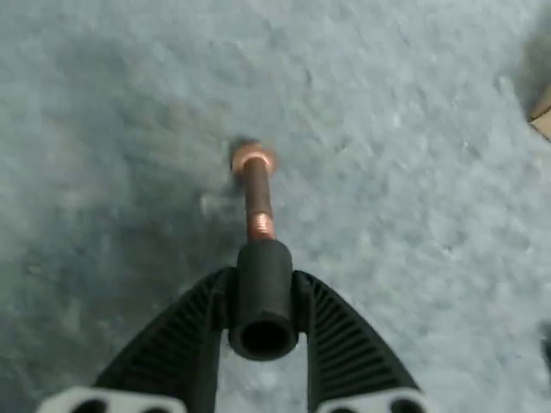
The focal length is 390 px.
I'd like to know the distance between pixel x=61, y=118 and the bolted sleeve seen at x=263, y=305. Use inches. Number only.

4.5

How far away does the bolted sleeve seen at x=263, y=305 sit from the point where this was shot in inches? Number only.

4.3

Report the depth value at pixel x=61, y=118. Use inches. Number only.

6.2

If you measured from the camera, how much farther would pixel x=473, y=168 be than pixel x=94, y=269 in inches? Number only.

2.7

